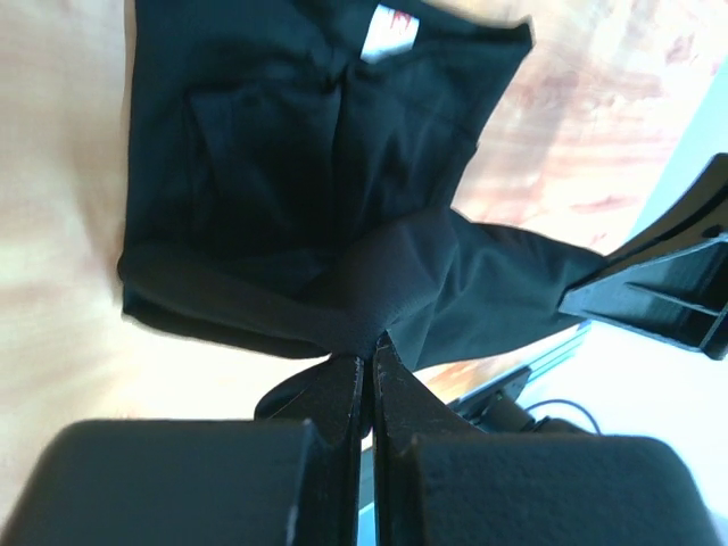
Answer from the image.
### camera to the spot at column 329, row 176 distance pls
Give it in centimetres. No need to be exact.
24

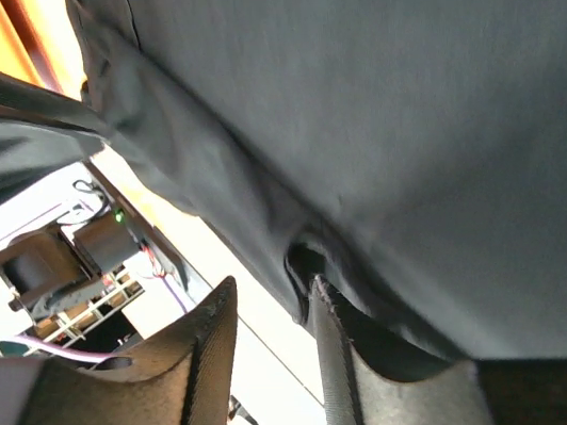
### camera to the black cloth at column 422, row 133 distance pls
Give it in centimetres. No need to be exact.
10

